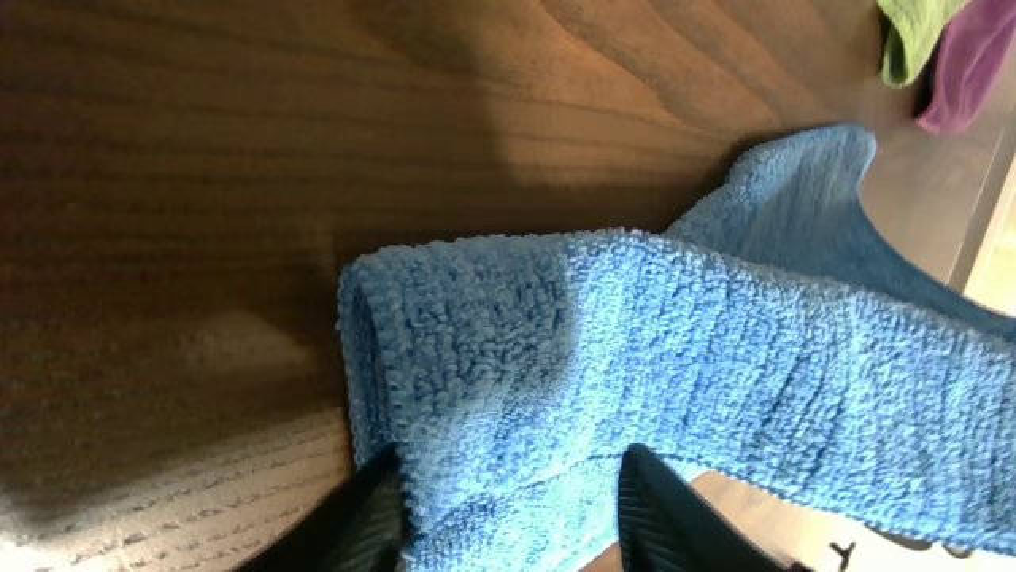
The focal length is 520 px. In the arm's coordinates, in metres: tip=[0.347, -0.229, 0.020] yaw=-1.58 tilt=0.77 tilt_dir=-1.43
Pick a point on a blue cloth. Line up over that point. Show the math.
Blue cloth: at (742, 342)
Spot straight below the gripper: (487, 456)
Gap right in the picture ≈ 0.072 m
Gap up in the picture ≈ 0.007 m
Picture right, in the arm's axes = (cos(yaw), sin(yaw)) = (cos(-1.58), sin(-1.58)) = (-0.009, -1.000)
Picture up, in the arm's axes = (-sin(yaw), cos(yaw)) = (1.000, -0.009)
Move = gap right × picture right + gap up × picture up = 0.072 × (-0.009, -1.000) + 0.007 × (1.000, -0.009) = (0.006, -0.072) m
Target = tip + move = (0.347, -0.229) + (0.006, -0.072) = (0.353, -0.301) m
Length of the move = √(0.006² + (-0.072)²) = 0.072 m
Already lined up (within 0.02 m)? 0.072 ≥ 0.02, so no
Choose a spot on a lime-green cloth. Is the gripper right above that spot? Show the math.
Lime-green cloth: at (900, 62)
Spot straight below the gripper: (487, 456)
Gap right in the picture ≈ 0.287 m
Gap up in the picture ≈ 0.085 m
Picture right, in the arm's axes = (cos(yaw), sin(yaw)) = (cos(-1.58), sin(-1.58)) = (-0.009, -1.000)
Picture up, in the arm's axes = (-sin(yaw), cos(yaw)) = (1.000, -0.009)
Move = gap right × picture right + gap up × picture up = 0.287 × (-0.009, -1.000) + 0.085 × (1.000, -0.009) = (0.082, -0.288) m
Target = tip + move = (0.347, -0.229) + (0.082, -0.288) = (0.429, -0.517) m
Length of the move = √(0.082² + (-0.288)²) = 0.299 m
Lined up (within 0.02 m)? 0.299 ≥ 0.02, so no
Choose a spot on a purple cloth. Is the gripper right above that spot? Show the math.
Purple cloth: at (978, 30)
Spot straight below the gripper: (487, 456)
Gap right in the picture ≈ 0.415 m
Gap up in the picture ≈ 0.109 m
Picture right, in the arm's axes = (cos(yaw), sin(yaw)) = (cos(-1.58), sin(-1.58)) = (-0.009, -1.000)
Picture up, in the arm's axes = (-sin(yaw), cos(yaw)) = (1.000, -0.009)
Move = gap right × picture right + gap up × picture up = 0.415 × (-0.009, -1.000) + 0.109 × (1.000, -0.009) = (0.105, -0.416) m
Target = tip + move = (0.347, -0.229) + (0.105, -0.416) = (0.452, -0.645) m
Length of the move = √(0.105² + (-0.416)²) = 0.429 m
Lined up (within 0.02 m)? 0.429 ≥ 0.02, so no
